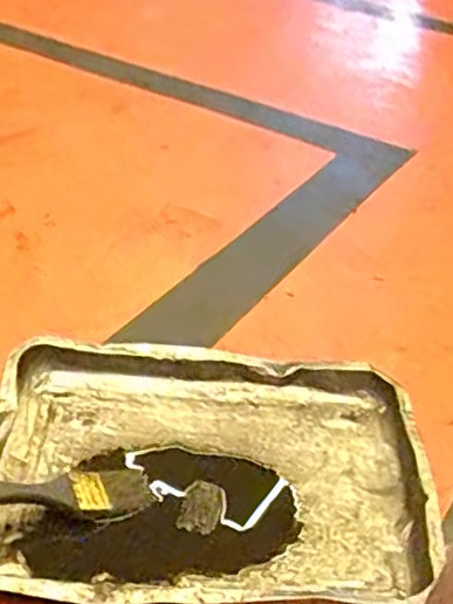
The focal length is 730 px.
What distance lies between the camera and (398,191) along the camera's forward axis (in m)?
1.224

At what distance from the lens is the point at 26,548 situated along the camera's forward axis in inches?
22.39

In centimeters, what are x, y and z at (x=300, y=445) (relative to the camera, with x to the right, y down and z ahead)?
(7.1, 13.8, 69.8)

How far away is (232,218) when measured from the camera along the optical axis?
1.192 m

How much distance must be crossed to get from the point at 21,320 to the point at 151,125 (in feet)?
2.127

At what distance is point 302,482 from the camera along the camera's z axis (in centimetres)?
66.1

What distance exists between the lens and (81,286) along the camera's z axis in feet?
3.071

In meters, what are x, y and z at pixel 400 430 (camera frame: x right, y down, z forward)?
(0.164, 0.121, 0.685)

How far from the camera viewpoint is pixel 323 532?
0.615m

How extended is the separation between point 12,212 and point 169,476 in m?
0.511

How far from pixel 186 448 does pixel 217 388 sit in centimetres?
8.1

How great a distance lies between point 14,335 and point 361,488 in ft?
1.367

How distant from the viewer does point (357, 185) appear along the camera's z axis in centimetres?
127.5

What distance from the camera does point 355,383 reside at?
73.9cm

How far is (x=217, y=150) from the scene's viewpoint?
1.353 meters

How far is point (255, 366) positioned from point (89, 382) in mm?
167

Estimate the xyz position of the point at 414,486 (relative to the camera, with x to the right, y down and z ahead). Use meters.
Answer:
(0.166, 0.162, 0.631)

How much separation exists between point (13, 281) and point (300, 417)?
1.282ft
